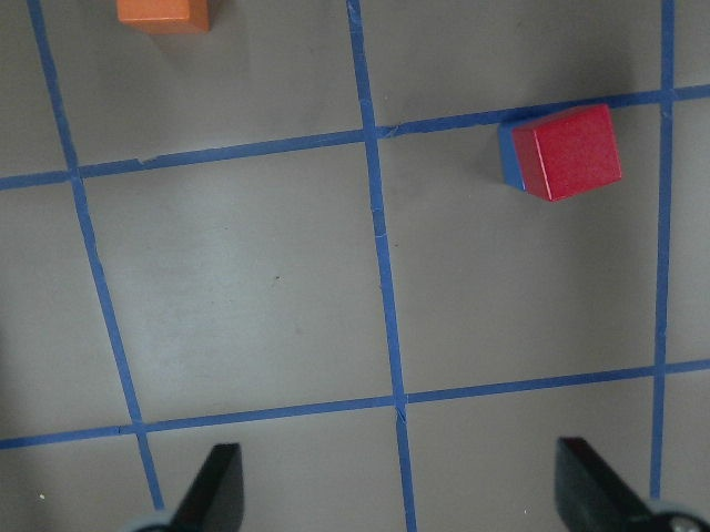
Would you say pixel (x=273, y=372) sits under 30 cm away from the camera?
no
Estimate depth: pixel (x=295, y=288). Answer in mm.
about 450 mm
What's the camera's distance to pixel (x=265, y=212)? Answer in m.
about 0.433 m
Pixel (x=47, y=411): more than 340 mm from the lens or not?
yes
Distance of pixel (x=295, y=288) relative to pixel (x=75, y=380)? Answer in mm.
about 224 mm
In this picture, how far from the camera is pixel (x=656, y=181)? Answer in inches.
about 16.8 in
